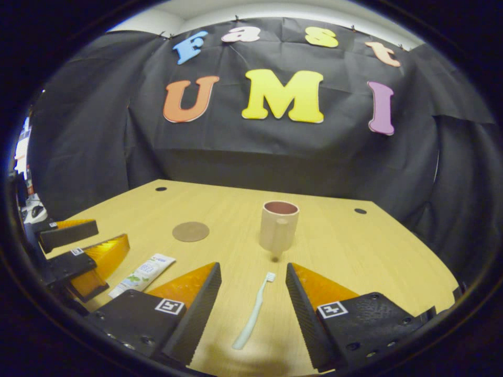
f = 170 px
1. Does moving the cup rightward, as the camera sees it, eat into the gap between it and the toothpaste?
no
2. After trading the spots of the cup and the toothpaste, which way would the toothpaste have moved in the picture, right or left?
right
